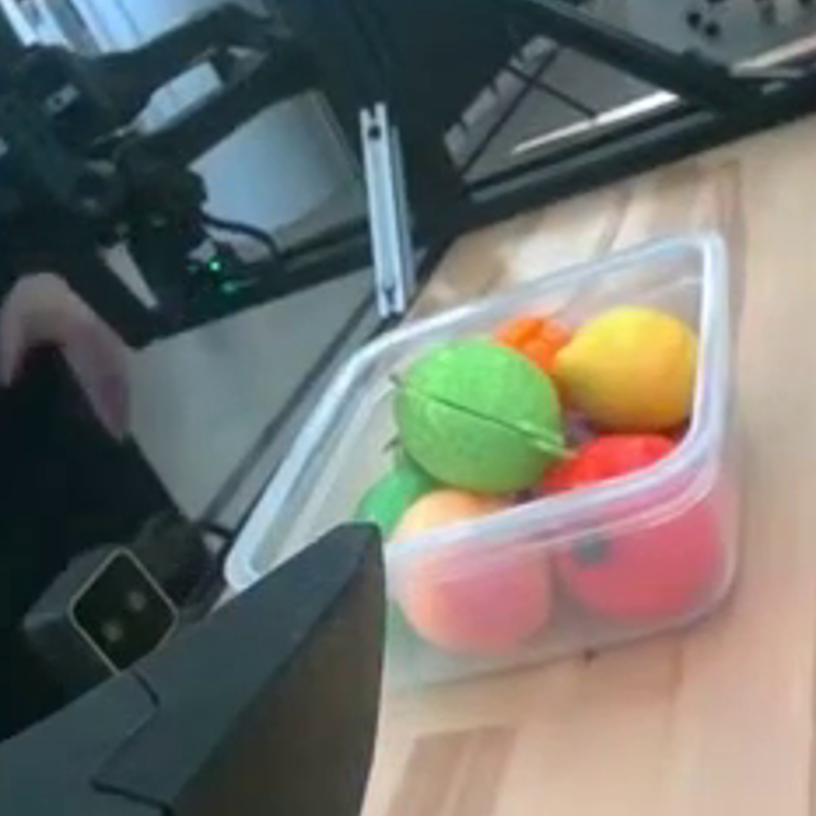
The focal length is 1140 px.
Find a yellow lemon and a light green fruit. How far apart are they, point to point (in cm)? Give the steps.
Yellow lemon: at (628, 362), depth ≈ 38.2 cm
Light green fruit: at (481, 411), depth ≈ 36.1 cm
Gap across the image ≈ 5.1 cm
Depth gap = 38.2 - 36.1 = 2.1 cm
Distance = √(gap across the image² + depth gap²) = √(5.1² + 2.1²) = 5.5 cm
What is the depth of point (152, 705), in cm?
6.9
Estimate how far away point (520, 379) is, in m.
0.37
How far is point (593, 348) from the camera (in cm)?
38.7
